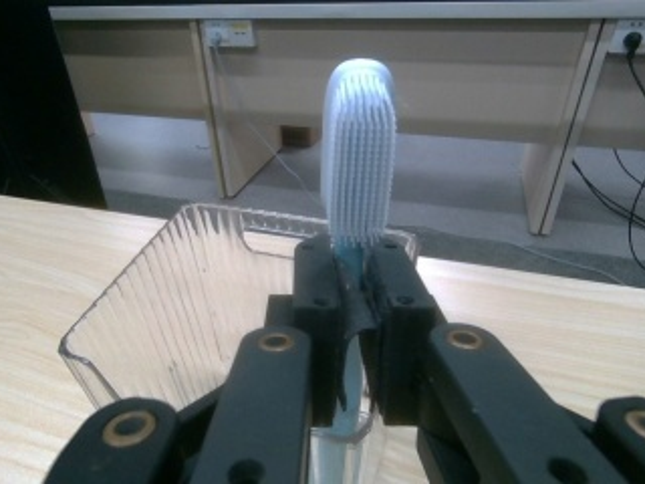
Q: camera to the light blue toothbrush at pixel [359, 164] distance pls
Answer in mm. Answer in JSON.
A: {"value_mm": 87}
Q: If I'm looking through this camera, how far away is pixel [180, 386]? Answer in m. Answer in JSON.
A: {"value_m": 0.213}
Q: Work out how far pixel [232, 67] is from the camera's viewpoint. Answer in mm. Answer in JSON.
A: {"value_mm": 1406}
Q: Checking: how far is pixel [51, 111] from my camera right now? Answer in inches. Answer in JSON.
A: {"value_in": 45.1}
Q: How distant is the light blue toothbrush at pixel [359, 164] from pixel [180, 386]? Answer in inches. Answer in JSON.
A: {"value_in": 6.8}
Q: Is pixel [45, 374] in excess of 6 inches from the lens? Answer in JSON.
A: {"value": true}
